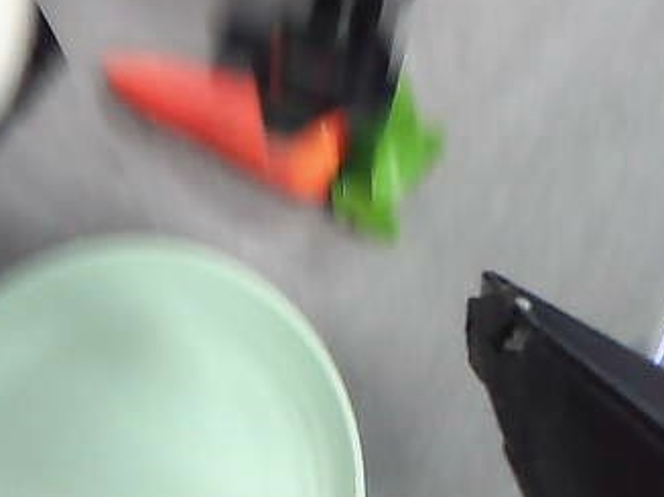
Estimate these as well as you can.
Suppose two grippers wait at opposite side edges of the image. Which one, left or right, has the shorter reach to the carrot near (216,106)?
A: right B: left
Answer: B
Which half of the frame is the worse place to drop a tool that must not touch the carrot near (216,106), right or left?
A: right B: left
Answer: B
